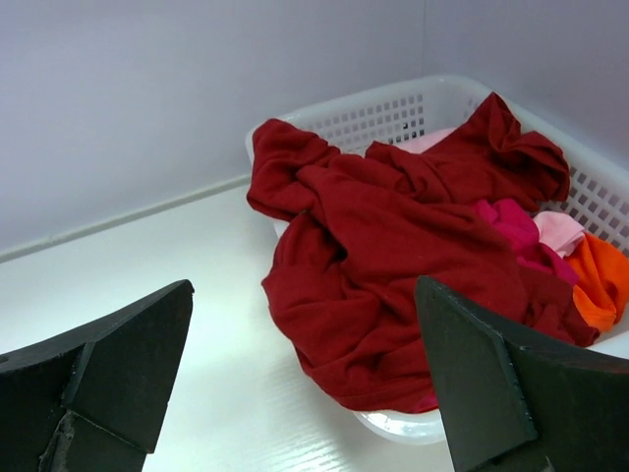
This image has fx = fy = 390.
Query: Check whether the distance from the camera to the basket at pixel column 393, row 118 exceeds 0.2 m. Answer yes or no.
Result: Yes.
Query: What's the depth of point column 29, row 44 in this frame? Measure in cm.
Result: Point column 29, row 44 sits about 37.9 cm away.
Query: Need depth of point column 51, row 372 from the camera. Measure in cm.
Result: 7.2 cm.
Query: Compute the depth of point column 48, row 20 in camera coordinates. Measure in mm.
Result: Estimated at 371 mm.
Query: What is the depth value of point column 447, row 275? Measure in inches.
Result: It's 9.3 in away.
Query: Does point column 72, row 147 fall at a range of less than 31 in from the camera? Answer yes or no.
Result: Yes.
